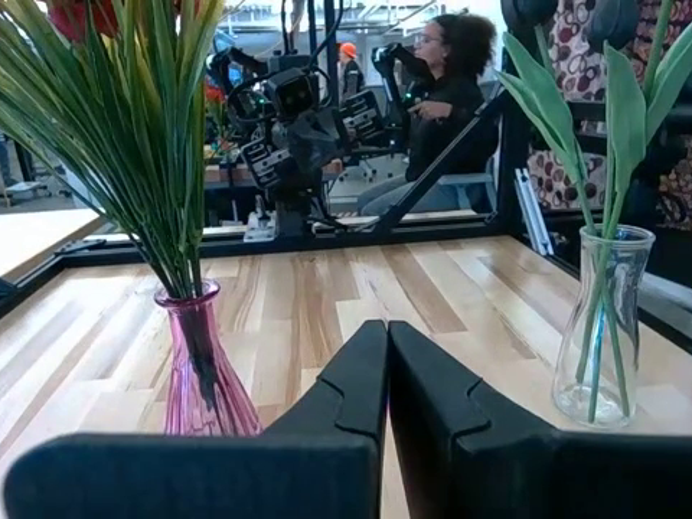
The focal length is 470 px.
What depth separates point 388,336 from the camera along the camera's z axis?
94 millimetres

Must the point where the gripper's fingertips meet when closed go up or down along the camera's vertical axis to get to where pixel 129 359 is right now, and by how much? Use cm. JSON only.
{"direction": "down", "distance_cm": 8.1}

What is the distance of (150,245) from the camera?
0.234 m

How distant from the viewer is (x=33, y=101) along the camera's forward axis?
197 millimetres

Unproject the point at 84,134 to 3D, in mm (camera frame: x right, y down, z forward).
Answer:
(-114, -54, 203)

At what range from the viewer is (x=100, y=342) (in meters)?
0.503

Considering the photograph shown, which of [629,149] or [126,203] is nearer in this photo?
[126,203]

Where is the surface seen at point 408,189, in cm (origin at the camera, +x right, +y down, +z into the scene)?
(10.2, -11.4, 76.2)

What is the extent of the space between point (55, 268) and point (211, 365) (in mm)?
578

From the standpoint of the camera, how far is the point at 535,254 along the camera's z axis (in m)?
0.704

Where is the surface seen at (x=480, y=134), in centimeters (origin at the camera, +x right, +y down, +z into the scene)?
(21.6, -19.9, 74.6)

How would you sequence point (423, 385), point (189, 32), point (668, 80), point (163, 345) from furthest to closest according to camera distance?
1. point (163, 345)
2. point (668, 80)
3. point (189, 32)
4. point (423, 385)

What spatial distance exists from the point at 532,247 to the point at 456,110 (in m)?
1.342

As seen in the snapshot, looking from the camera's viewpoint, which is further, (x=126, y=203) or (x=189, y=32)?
(x=126, y=203)

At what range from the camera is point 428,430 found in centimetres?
6.9

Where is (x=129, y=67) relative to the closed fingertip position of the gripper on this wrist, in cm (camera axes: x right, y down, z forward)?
(-10.0, -10.0, 8.4)

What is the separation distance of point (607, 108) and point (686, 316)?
0.329 meters

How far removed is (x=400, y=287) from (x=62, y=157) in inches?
17.75

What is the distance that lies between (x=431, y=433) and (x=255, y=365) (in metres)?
0.402

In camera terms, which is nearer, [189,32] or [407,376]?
[407,376]

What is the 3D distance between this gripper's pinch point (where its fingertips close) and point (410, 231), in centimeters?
68.1

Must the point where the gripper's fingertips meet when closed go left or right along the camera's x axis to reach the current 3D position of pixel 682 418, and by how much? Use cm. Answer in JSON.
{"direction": "right", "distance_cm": 24.6}

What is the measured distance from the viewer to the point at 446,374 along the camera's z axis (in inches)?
2.99

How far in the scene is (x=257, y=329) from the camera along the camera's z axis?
51.7 cm

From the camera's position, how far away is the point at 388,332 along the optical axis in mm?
96

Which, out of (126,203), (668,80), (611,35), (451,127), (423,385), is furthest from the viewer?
(451,127)

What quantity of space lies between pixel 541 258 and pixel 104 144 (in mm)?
622
